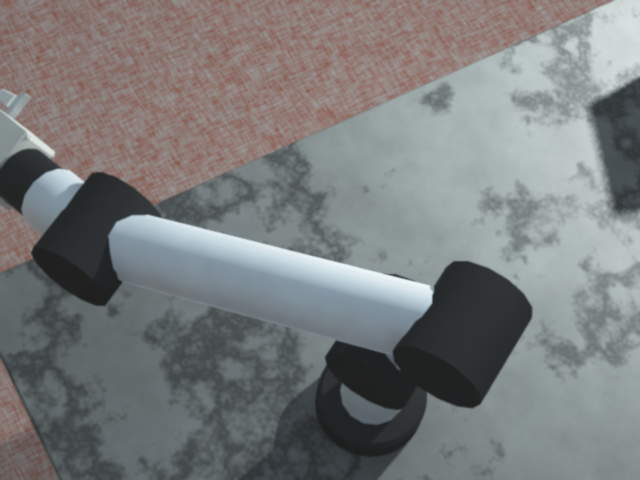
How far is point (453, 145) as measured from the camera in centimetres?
149.3

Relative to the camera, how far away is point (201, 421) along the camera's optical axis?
53.21 inches

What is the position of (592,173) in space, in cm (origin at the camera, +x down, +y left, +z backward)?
(-6.8, -27.7, -149.2)

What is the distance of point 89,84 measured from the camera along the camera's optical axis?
99.78 inches

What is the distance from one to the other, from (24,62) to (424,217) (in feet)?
4.204

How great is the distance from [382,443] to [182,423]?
7.31 inches

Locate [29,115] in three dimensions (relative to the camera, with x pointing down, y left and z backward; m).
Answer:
(-0.212, 0.496, -2.500)

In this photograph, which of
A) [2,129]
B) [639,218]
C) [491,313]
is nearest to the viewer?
[491,313]

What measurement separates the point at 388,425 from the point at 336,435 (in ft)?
0.157

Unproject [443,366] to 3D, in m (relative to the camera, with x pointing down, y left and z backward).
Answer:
(0.094, -0.091, -1.084)

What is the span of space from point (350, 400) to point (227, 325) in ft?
0.520

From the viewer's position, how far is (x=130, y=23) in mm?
2592

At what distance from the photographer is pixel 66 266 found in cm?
119.7

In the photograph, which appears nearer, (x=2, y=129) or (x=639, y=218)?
(x=2, y=129)

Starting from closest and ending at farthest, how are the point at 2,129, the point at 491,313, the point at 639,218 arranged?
1. the point at 491,313
2. the point at 2,129
3. the point at 639,218

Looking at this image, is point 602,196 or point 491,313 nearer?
point 491,313

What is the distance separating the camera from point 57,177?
49.12 inches

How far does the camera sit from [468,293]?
109.9cm

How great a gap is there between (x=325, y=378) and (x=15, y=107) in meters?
0.374

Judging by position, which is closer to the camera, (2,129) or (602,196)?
(2,129)

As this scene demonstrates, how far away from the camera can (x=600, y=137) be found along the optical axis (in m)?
1.510

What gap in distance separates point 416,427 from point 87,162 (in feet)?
4.176

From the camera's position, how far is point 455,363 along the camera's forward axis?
1074 mm
